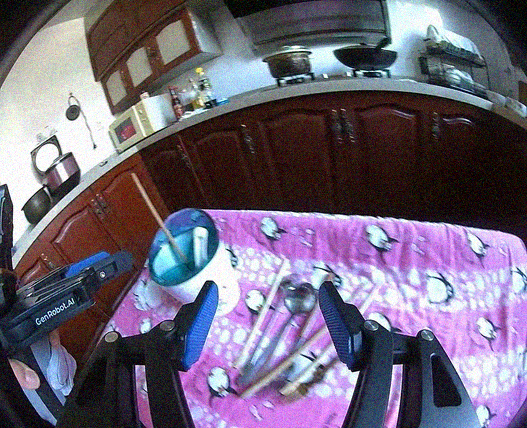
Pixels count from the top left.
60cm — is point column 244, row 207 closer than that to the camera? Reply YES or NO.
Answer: NO
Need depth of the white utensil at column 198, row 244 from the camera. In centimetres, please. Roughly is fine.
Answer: 24
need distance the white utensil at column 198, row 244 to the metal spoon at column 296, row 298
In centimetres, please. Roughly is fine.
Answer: 15
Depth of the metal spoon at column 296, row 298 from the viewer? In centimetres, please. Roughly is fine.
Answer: 28
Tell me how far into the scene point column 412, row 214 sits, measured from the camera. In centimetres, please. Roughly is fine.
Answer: 82
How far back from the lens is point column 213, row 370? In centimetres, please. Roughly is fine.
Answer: 23
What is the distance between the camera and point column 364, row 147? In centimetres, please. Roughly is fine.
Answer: 72
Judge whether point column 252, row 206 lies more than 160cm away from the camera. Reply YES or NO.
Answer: NO
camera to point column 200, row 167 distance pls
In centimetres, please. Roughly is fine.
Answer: 103
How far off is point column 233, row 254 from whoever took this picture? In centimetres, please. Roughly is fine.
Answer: 39
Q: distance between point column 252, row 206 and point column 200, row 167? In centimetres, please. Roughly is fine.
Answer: 36
